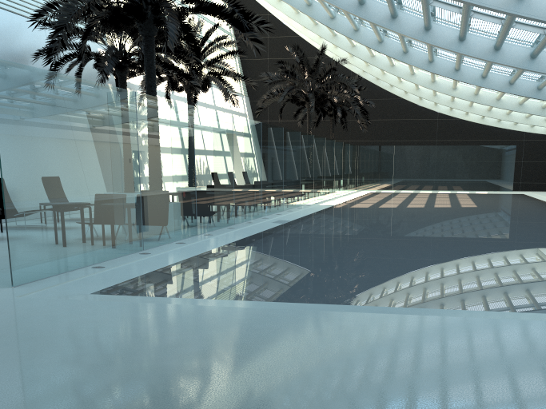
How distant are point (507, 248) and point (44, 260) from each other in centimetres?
835

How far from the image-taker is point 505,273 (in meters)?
10.0

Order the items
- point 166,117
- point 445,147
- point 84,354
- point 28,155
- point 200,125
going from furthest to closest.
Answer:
point 445,147 → point 200,125 → point 166,117 → point 28,155 → point 84,354

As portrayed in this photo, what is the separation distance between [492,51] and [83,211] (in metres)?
13.1

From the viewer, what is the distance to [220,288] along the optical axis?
878 centimetres

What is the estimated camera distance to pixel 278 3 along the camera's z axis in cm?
3302

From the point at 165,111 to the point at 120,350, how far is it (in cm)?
849

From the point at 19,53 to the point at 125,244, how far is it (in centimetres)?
1192

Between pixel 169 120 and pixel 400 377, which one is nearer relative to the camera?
pixel 400 377

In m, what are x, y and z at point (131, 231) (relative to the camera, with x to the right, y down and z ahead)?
(-2.39, 0.46, 11.98)

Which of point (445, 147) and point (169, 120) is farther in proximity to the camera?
point (445, 147)

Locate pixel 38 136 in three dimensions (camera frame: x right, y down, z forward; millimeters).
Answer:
(-2990, -837, 9366)

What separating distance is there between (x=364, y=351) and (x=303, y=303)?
92.2 inches

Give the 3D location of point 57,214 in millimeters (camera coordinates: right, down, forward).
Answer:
(-2922, 152, 9701)

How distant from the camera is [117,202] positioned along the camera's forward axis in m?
11.5

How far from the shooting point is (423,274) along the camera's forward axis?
9955mm

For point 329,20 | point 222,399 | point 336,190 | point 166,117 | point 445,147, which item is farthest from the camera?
point 445,147

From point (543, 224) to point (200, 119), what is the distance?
31.4ft

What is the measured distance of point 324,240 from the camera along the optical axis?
48.3 ft

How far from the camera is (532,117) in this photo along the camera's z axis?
3646 centimetres

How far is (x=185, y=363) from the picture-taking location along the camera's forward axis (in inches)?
205

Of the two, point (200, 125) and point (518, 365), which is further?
point (200, 125)

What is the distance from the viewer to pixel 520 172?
141 ft
